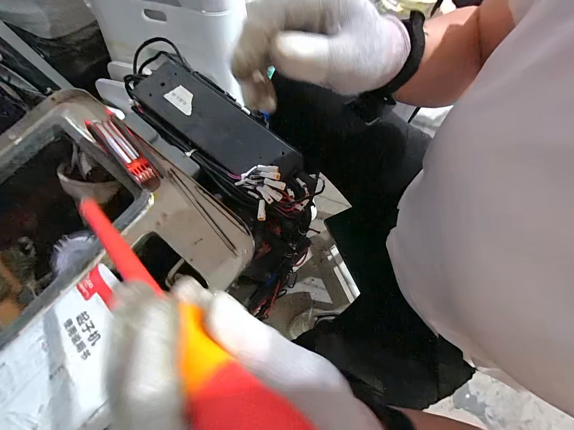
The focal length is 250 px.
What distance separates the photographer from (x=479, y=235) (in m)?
0.185

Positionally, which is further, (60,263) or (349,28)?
(60,263)

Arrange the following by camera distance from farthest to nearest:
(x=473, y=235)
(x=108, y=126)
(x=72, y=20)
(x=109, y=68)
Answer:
(x=72, y=20), (x=109, y=68), (x=108, y=126), (x=473, y=235)

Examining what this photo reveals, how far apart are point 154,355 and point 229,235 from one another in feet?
0.749

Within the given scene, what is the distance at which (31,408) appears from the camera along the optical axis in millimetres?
242

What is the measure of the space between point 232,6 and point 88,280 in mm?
826

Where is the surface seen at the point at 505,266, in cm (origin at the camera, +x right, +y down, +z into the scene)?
(14.6, 3.5, 16.5)

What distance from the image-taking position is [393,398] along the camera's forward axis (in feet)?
1.243

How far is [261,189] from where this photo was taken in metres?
0.304

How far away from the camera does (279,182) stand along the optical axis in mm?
302

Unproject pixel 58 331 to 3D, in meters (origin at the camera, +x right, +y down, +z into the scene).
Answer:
(-0.240, 0.122, 0.260)

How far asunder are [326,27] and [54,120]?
40.4 centimetres

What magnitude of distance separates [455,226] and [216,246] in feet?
0.822

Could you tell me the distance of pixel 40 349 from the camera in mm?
253

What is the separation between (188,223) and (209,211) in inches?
1.19

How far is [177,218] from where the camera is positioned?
12.46 inches

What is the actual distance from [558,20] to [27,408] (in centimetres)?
52.0

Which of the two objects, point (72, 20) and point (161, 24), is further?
point (72, 20)

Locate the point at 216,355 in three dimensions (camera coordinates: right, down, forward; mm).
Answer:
(-28, 56, 99)

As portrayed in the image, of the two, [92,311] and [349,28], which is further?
[92,311]

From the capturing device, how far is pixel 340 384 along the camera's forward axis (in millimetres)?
122

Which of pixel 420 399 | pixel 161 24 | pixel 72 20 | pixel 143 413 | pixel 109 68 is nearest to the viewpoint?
pixel 143 413

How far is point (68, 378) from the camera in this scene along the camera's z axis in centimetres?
24.2
